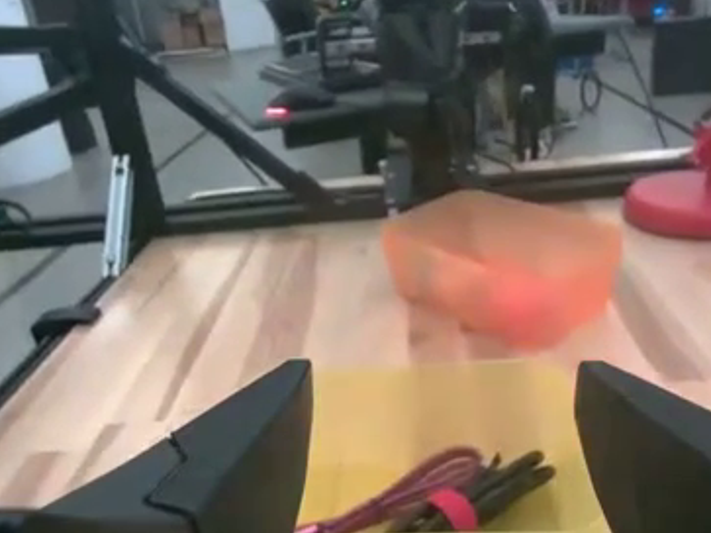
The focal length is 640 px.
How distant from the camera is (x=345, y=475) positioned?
15.38 inches

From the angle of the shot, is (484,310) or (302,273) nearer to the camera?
(484,310)

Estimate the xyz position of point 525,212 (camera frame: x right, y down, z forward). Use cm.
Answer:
(15.8, -5.0, 57.9)

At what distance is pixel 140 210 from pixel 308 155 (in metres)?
0.383

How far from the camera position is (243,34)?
439.5 cm

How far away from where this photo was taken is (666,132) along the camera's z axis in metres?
3.573

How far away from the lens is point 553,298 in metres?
0.493

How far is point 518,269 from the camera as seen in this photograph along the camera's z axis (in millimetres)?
603

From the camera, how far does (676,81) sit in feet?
13.788

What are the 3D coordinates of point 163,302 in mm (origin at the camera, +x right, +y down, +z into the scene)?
(-192, 37, 646)

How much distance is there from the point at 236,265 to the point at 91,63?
0.938 ft

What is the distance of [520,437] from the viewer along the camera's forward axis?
0.375 meters

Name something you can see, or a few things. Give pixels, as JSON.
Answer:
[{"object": "maroon cord", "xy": [414, 486]}]

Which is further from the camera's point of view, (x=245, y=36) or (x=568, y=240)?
(x=245, y=36)

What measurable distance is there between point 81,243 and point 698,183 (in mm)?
759

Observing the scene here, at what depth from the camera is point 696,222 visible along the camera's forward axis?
62.3 centimetres

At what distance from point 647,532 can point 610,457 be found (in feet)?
0.040

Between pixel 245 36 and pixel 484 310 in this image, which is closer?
pixel 484 310
